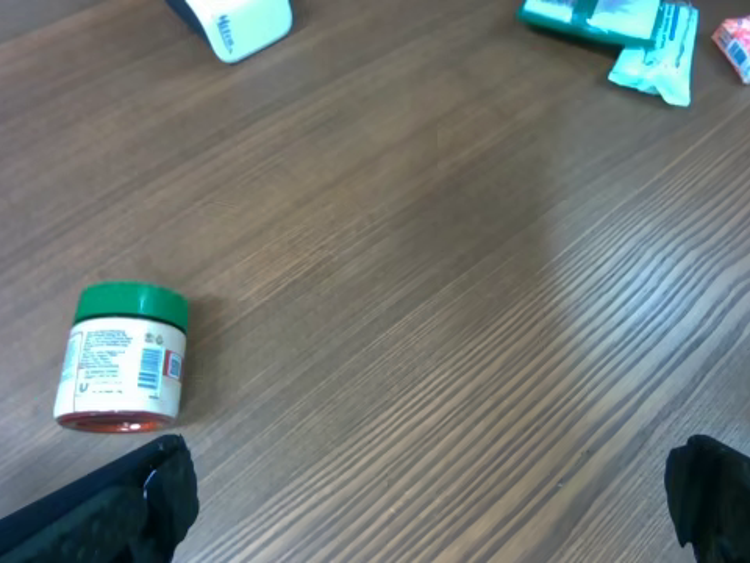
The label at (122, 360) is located 10.8 in from the end effector's fingertips.
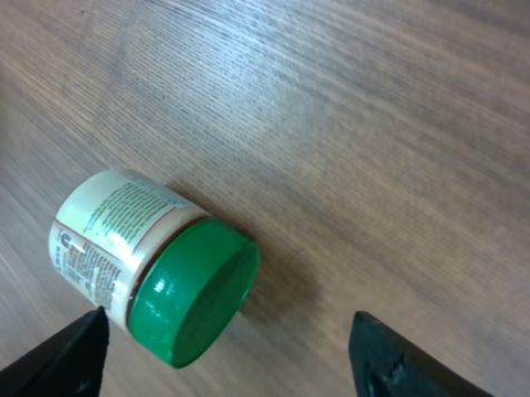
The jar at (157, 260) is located 2.1 in from the end effector's fingertips.
